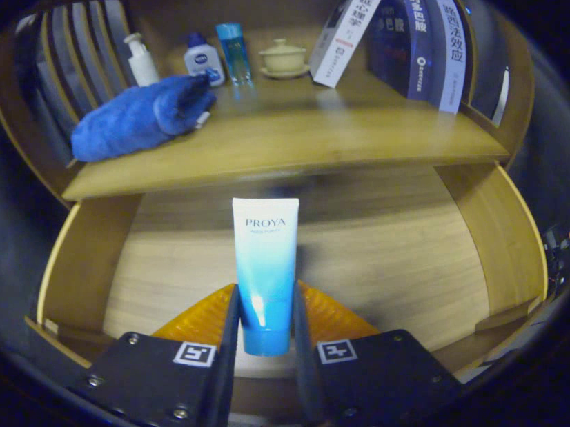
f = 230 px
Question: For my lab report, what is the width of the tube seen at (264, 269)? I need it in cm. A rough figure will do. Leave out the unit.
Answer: 3

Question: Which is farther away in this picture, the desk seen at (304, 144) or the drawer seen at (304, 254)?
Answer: drawer

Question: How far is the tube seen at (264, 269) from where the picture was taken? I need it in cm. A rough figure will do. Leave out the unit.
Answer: 12

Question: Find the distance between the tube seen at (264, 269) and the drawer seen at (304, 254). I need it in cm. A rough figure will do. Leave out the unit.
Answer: 13

